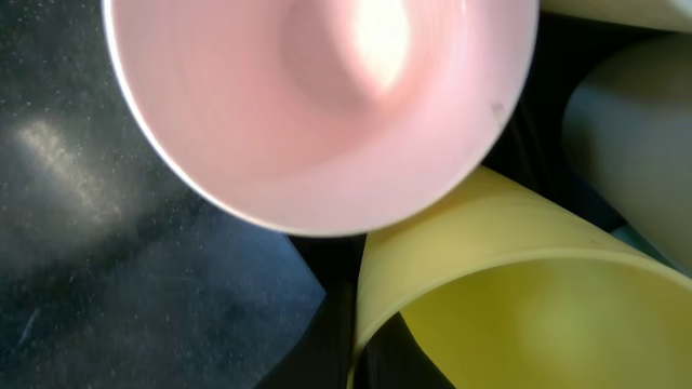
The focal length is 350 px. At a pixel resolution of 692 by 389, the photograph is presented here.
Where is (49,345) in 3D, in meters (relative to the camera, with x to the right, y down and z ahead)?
(-0.171, 0.089, 0.206)

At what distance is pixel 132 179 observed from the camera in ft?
0.549

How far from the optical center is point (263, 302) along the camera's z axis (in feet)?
0.633

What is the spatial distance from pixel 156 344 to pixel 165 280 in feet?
0.154

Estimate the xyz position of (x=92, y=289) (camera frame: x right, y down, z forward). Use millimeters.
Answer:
(-135, 51, 190)

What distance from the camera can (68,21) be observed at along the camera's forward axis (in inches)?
5.60

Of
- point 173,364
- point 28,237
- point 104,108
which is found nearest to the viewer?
point 104,108

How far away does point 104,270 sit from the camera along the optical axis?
0.610 ft

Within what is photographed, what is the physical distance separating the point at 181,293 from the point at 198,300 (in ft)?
0.033

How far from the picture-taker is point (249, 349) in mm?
206

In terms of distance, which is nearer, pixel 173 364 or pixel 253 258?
pixel 253 258

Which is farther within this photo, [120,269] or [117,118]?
[120,269]

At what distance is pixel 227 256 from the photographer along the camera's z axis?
183 millimetres

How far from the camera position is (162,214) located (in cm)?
17.4

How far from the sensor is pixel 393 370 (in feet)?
0.199

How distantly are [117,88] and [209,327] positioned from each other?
0.439 feet

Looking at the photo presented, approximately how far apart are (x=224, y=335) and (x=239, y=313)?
1.9 cm
